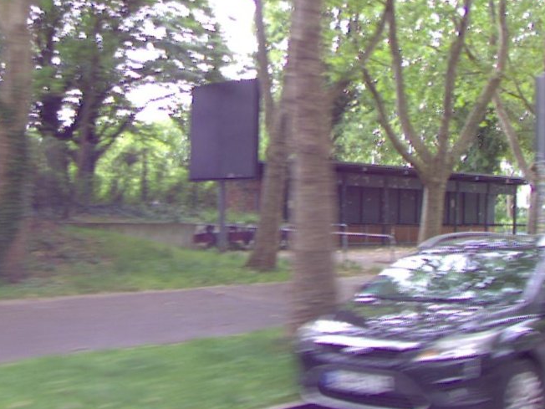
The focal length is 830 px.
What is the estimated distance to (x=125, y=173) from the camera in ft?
104

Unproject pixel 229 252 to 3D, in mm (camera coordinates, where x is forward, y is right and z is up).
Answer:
(22833, -1231, -1246)

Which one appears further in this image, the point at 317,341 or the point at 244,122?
the point at 244,122

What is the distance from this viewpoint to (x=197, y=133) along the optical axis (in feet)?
83.1

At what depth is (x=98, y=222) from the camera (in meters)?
23.7

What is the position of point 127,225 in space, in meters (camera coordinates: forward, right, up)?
(24.47, -4.35, -0.61)

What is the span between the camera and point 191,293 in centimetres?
1491

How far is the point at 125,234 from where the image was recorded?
72.7 ft

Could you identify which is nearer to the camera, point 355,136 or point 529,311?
point 529,311

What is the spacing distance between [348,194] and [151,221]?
44.0 feet

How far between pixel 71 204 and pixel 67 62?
177 inches

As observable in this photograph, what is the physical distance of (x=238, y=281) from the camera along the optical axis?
17.3m

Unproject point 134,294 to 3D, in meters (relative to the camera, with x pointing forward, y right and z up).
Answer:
(14.21, -2.40, -1.50)

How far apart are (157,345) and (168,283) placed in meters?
6.59

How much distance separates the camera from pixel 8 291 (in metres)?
13.4

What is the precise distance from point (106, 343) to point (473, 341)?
193 inches

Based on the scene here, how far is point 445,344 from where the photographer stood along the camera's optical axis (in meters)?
6.38

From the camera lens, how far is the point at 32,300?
12726mm

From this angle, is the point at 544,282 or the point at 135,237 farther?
the point at 135,237

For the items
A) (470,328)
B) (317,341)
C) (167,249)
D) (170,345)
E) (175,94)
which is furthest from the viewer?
(175,94)

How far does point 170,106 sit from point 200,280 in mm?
17129

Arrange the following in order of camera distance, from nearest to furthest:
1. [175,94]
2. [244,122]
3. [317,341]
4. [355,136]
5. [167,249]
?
[317,341] < [167,249] < [244,122] < [175,94] < [355,136]

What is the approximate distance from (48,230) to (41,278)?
5705 mm
